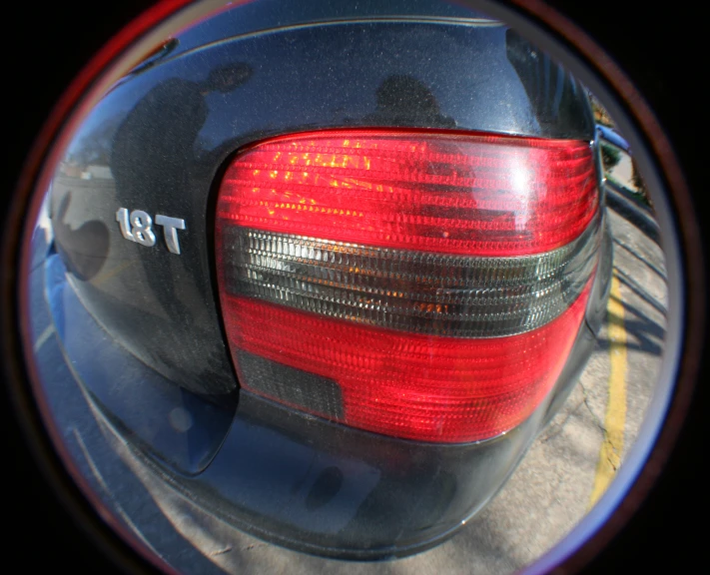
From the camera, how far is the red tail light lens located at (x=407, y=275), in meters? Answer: That's 0.477 meters.
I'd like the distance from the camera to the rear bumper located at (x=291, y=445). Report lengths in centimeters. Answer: Maybe 55.9 centimeters.
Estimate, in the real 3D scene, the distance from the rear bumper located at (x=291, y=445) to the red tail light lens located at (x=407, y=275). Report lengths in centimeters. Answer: Straight line: 21.0 centimeters.
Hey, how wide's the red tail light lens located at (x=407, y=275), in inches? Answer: Around 12.7 inches, I'd say.
